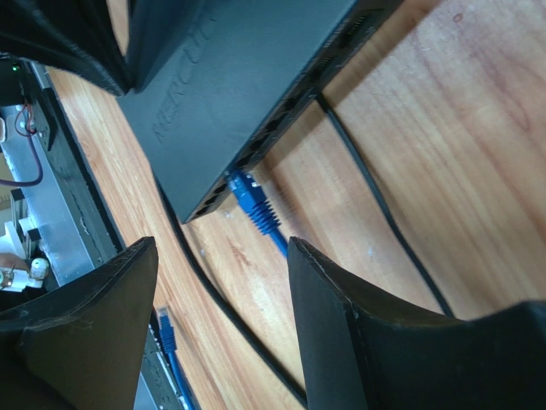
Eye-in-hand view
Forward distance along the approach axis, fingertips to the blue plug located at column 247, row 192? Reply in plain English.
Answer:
Looks like 3.3 cm.
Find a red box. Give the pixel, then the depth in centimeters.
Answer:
I can't spot any red box.
